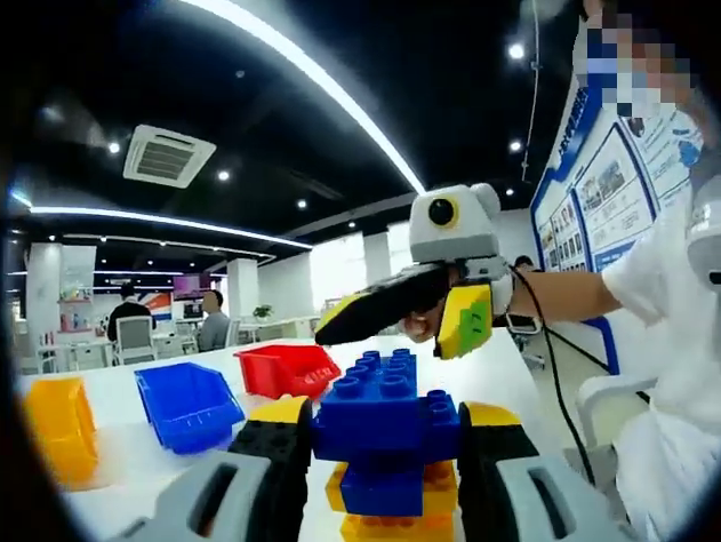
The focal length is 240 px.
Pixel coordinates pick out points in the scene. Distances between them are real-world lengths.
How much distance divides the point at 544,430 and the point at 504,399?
9.6cm

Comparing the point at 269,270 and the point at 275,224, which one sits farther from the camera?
the point at 269,270

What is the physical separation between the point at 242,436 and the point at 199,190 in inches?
154.52

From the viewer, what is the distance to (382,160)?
10.499 feet

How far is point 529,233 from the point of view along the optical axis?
4.028 m

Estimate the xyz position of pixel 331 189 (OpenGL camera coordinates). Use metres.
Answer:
(-0.484, 1.362, -3.847)

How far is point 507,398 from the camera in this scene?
240 millimetres

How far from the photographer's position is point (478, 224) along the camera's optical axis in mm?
174

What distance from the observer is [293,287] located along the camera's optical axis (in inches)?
228.95

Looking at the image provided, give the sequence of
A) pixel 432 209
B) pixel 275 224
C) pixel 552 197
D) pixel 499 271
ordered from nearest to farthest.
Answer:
pixel 499 271
pixel 432 209
pixel 552 197
pixel 275 224

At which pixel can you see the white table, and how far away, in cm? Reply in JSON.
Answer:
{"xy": [480, 377], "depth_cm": 34.1}

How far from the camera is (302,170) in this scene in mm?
3183

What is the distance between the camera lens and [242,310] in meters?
5.384

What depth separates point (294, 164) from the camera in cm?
297.8

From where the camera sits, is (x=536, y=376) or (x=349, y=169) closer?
(x=536, y=376)

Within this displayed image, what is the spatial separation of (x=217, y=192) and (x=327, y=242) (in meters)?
3.085

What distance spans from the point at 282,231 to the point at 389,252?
2.411m

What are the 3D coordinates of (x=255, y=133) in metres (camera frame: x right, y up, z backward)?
(-1.194, 1.565, -2.209)
